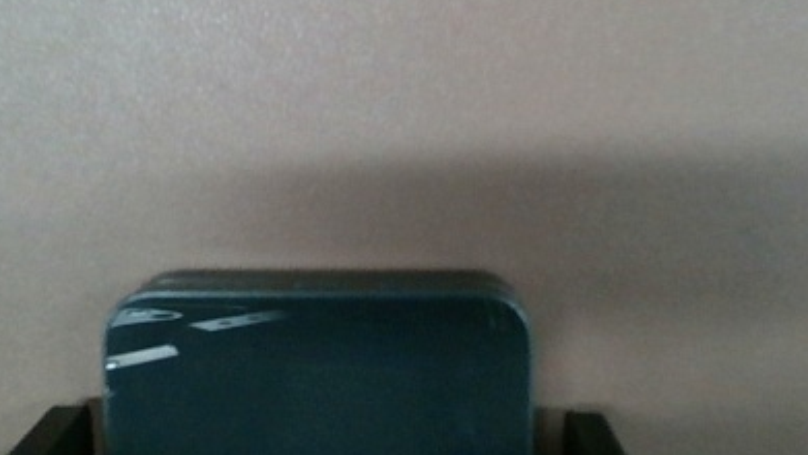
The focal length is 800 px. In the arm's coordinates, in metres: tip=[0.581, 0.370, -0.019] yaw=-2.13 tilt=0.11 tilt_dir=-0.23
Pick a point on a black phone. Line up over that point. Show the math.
Black phone: at (321, 449)
Going straight down, the gripper lands at: (334, 431)
Gap right in the picture ≈ 0.001 m
Gap up in the picture ≈ 0.009 m, after correcting for the viewing angle (in raw pixels, the point is below the landing spot)
Picture right, in the arm's axes = (cos(yaw), sin(yaw)) = (cos(-2.13), sin(-2.13)) = (-0.531, -0.848)
Picture up, in the arm's axes = (-sin(yaw), cos(yaw)) = (0.848, -0.531)
Move = gap right × picture right + gap up × picture up = 0.001 × (-0.531, -0.848) + 0.009 × (0.848, -0.531) = (0.007, -0.006) m
Target = tip + move = (0.581, 0.370) + (0.007, -0.006) = (0.588, 0.364) m
Distance to move = √(0.007² + (-0.006)²) = 0.009 m
Already lined up (within 0.02 m)? 0.009 < 0.02, so yes
